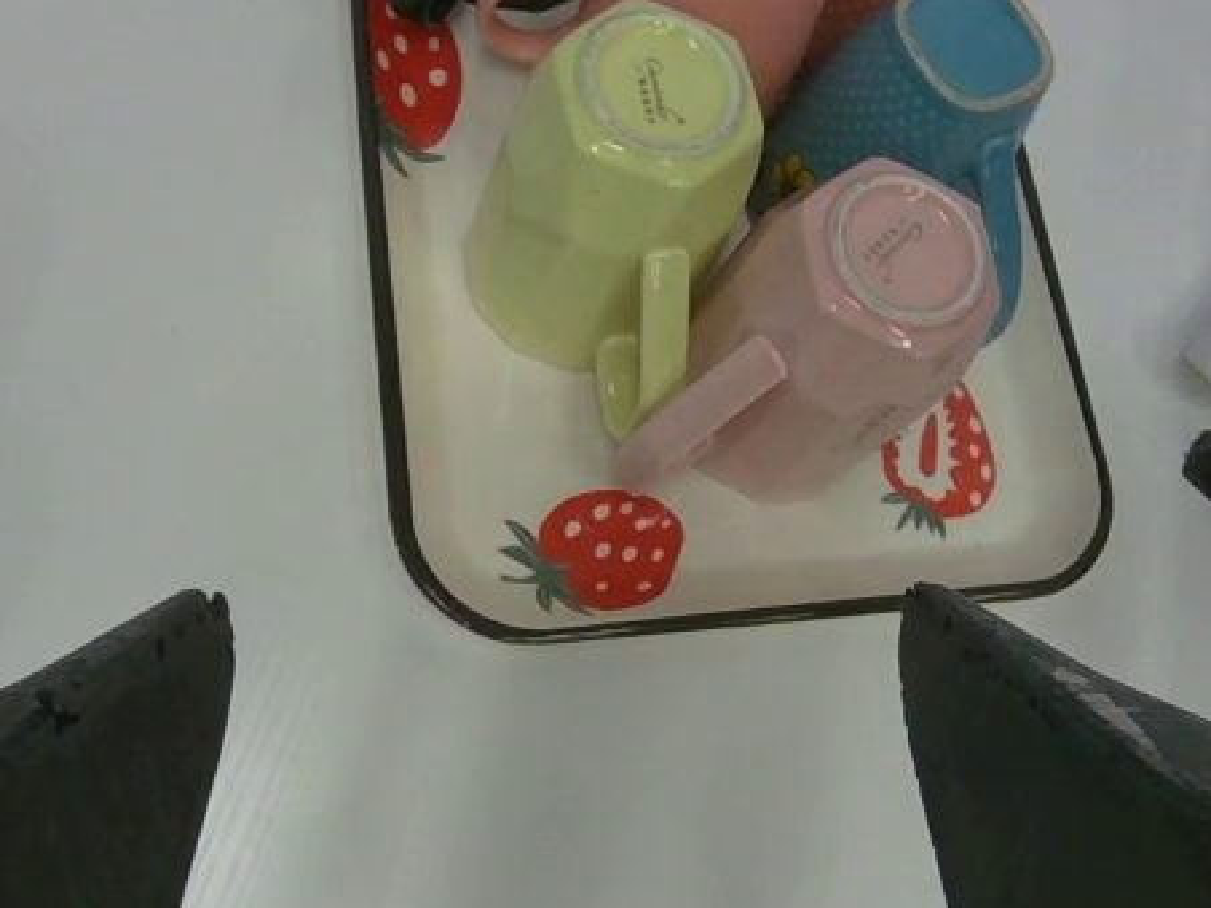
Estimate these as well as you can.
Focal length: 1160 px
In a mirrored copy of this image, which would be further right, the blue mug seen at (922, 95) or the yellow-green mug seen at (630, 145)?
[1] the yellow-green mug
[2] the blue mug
1
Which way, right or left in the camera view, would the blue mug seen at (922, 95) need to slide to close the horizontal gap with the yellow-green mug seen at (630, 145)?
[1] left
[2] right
1
